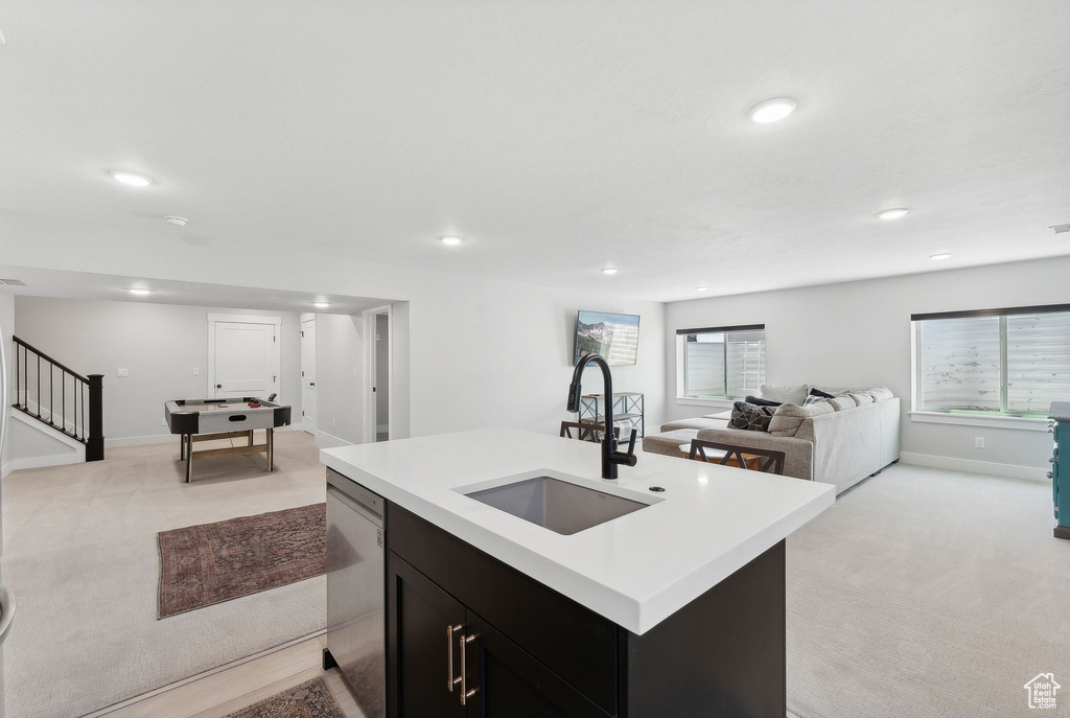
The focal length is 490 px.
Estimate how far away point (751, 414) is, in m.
4.387
